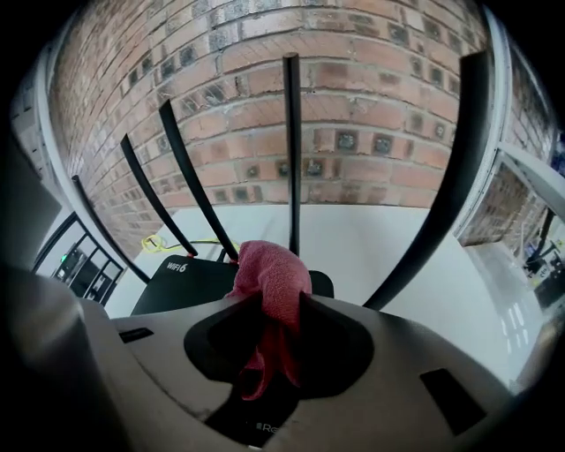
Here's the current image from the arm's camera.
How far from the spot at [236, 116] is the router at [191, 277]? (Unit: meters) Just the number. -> 0.308
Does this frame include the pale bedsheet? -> No
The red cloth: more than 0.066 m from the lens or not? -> Yes
